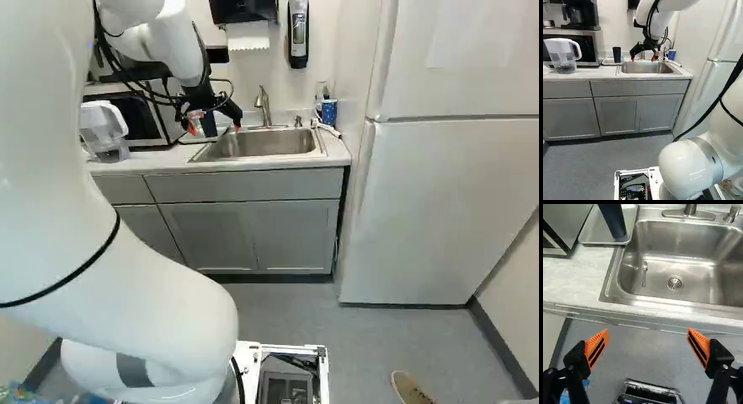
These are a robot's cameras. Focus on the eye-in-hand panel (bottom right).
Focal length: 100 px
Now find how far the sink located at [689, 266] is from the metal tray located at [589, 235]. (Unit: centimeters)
56.4 cm
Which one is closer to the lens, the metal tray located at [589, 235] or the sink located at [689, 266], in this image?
the metal tray
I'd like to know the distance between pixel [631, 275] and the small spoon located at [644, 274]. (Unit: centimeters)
9.9 cm
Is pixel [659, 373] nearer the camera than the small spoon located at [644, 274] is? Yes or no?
no
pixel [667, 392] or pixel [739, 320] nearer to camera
pixel [739, 320]
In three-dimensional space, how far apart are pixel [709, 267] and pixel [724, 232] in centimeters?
18.7 cm
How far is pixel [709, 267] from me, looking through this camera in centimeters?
61.8 cm
